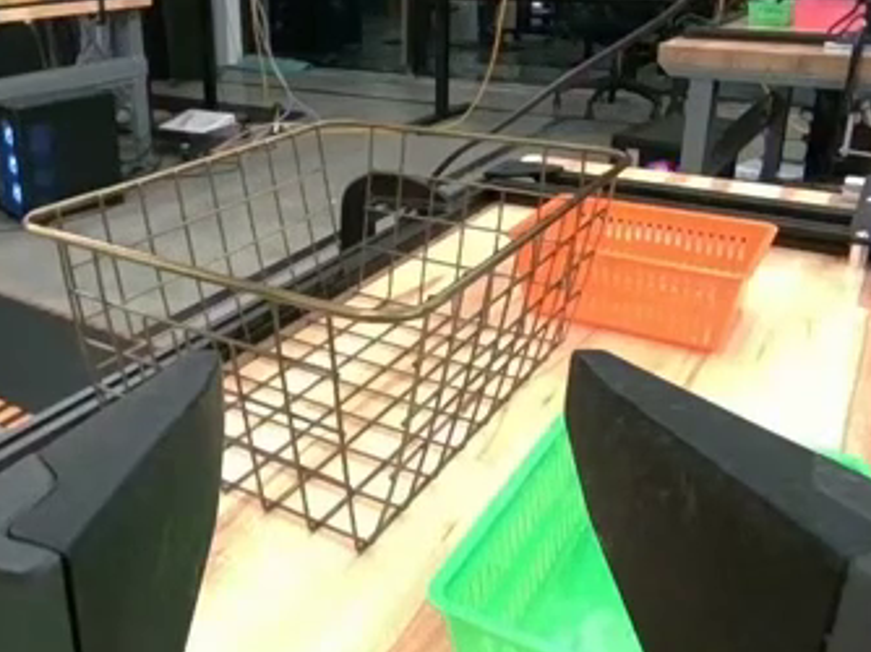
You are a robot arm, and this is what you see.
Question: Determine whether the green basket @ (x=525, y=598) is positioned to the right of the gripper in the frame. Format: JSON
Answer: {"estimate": true}

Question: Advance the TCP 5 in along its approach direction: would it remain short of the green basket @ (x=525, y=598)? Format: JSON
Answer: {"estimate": true}

